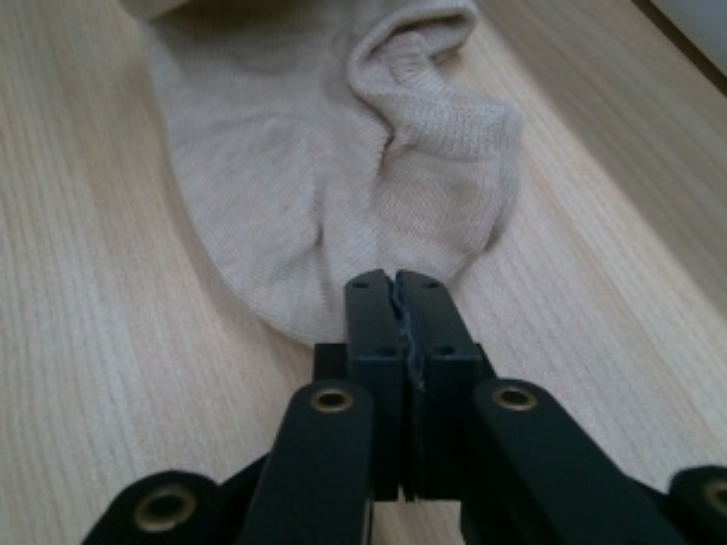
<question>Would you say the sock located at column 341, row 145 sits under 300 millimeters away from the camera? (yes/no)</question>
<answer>yes</answer>
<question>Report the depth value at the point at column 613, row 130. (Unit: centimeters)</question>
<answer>about 14.0 centimeters</answer>
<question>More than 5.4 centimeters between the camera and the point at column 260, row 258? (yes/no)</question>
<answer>yes</answer>
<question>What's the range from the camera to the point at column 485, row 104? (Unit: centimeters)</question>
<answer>about 11.3 centimeters</answer>
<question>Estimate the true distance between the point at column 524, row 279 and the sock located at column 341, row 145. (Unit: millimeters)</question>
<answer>about 52 millimeters</answer>
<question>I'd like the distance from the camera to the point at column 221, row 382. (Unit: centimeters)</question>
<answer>about 10.8 centimeters</answer>
